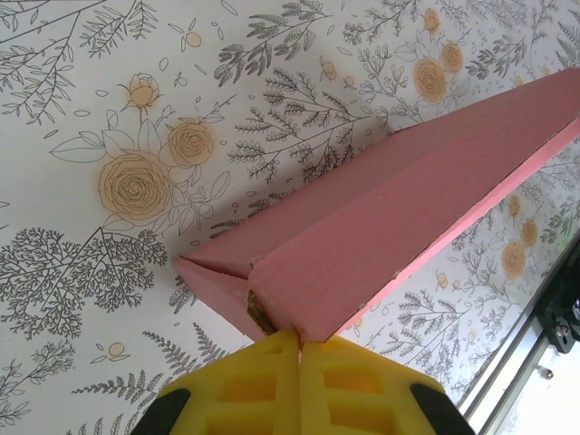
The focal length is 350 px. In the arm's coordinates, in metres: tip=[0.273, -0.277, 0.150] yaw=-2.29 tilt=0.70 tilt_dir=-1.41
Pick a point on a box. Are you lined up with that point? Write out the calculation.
Box: at (399, 227)
Where the gripper would land if lowered straight down: (201, 294)
Gap right in the picture ≈ 0.035 m
Gap up in the picture ≈ 0.032 m
Picture right, in the arm's axes = (cos(yaw), sin(yaw)) = (cos(-2.29), sin(-2.29)) = (-0.659, -0.752)
Picture up, in the arm's axes = (-sin(yaw), cos(yaw)) = (0.752, -0.659)
Move = gap right × picture right + gap up × picture up = 0.035 × (-0.659, -0.752) + 0.032 × (0.752, -0.659) = (0.001, -0.047) m
Target = tip + move = (0.273, -0.277) + (0.001, -0.047) = (0.274, -0.324) m
Length of the move = √(0.001² + (-0.047)²) = 0.047 m
Lined up (within 0.02 m)? 0.047 ≥ 0.02, so no
